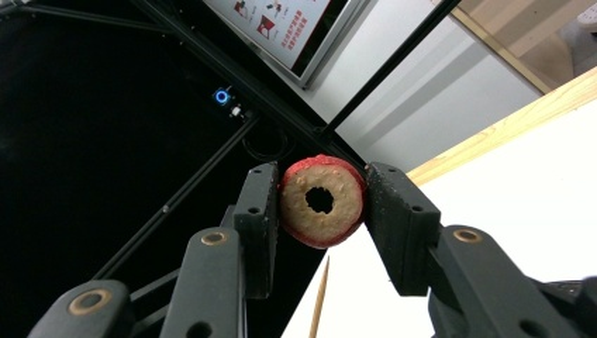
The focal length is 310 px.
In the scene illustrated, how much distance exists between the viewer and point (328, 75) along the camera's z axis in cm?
164.1

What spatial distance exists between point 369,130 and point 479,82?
0.599 meters

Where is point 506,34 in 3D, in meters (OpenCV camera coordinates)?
(0.820, -0.530, 1.188)

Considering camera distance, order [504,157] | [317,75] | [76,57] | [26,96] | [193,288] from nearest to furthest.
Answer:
1. [193,288]
2. [504,157]
3. [26,96]
4. [76,57]
5. [317,75]

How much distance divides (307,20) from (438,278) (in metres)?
1.625

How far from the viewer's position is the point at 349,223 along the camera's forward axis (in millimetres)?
101

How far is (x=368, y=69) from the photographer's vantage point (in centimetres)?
150.0

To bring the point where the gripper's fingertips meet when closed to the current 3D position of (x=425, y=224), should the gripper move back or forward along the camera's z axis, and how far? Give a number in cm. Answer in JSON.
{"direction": "back", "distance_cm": 3.8}

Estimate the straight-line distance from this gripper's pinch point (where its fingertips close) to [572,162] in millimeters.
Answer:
237

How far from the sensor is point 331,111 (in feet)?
5.792

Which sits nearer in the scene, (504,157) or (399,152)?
(504,157)

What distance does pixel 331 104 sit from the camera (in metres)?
1.737

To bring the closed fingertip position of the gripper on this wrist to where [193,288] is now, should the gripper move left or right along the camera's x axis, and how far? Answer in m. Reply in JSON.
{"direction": "left", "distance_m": 0.028}

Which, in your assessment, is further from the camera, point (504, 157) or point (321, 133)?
point (321, 133)

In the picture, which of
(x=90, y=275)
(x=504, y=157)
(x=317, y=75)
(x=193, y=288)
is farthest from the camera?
(x=317, y=75)

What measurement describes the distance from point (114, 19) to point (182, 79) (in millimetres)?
378

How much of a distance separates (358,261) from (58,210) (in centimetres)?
116.5

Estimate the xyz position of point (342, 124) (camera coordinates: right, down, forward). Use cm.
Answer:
(27.5, -27.1, 183.8)

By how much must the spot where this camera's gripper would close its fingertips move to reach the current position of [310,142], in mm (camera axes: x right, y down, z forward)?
(59, -145, 1453)

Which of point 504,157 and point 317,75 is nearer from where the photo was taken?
point 504,157

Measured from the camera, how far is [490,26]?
119.6 cm

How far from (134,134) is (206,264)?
144.0cm

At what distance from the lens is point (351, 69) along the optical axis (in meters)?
1.549

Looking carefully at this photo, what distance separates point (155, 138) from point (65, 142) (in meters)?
0.326

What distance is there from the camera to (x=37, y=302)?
992 millimetres

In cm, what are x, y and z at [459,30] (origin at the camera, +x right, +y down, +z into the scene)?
(66.1, -56.7, 123.2)

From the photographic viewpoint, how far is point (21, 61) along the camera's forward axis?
120.9cm
